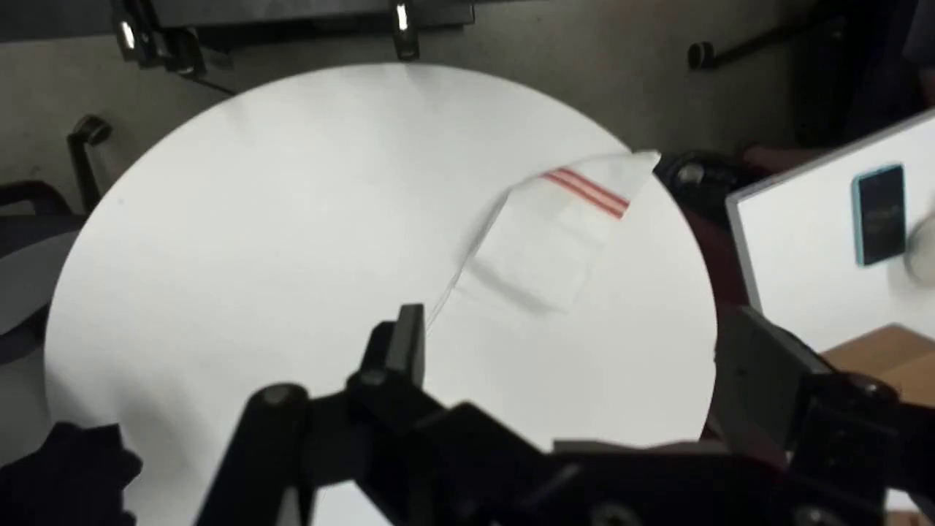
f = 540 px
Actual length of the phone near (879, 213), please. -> Physically, the phone near (879, 213) is about 13.4 centimeters in length.
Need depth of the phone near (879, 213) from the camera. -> The phone near (879, 213) lies at roughly 73.0 centimeters from the camera.
